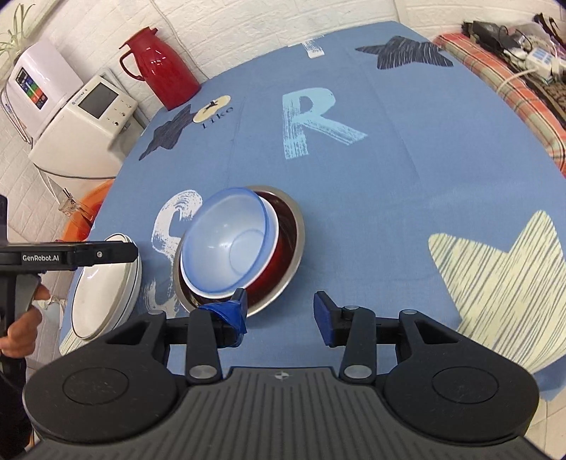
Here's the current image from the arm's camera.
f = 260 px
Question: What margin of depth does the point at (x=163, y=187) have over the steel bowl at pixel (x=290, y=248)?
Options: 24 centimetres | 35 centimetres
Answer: 24 centimetres

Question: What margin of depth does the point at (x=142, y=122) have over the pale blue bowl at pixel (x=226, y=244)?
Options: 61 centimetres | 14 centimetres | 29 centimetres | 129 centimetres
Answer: 61 centimetres

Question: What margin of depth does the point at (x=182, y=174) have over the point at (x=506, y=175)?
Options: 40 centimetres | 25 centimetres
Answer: 25 centimetres

